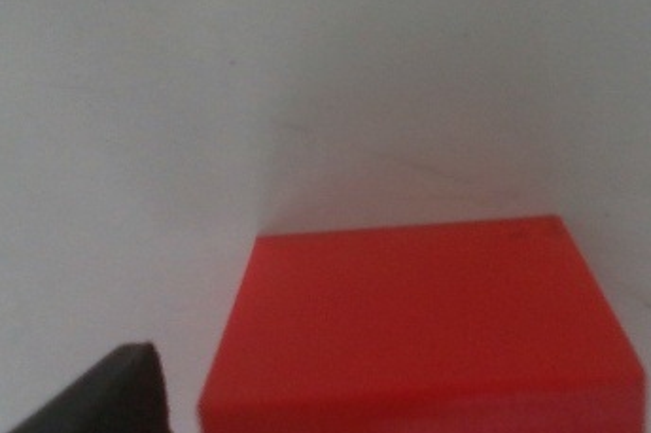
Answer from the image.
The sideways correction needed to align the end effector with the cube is 2 mm left.
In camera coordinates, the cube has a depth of 105 mm.
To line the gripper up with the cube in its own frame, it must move 14 mm up.
